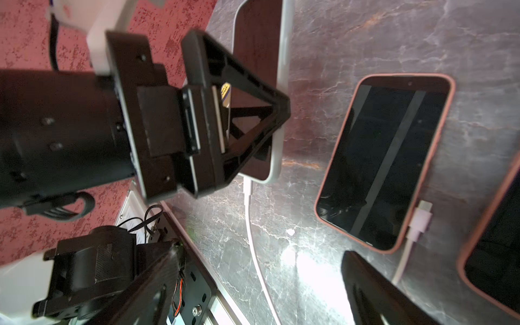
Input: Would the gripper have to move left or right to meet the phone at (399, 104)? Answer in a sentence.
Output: In this image, the phone at (399, 104) sits on the gripper's right.
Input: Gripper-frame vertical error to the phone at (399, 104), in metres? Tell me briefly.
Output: You'd move 0.055 metres up.
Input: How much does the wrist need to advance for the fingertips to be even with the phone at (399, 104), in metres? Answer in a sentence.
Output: Only counting the approach direction, the phone at (399, 104) is forward of the fingertip plane by 0.113 metres.
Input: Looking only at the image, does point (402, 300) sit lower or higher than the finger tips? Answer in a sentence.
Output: In the image, point (402, 300) appears lower than the finger tips.
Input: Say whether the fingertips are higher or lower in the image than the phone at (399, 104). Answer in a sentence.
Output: In the image, the fingertips appear lower than the phone at (399, 104).
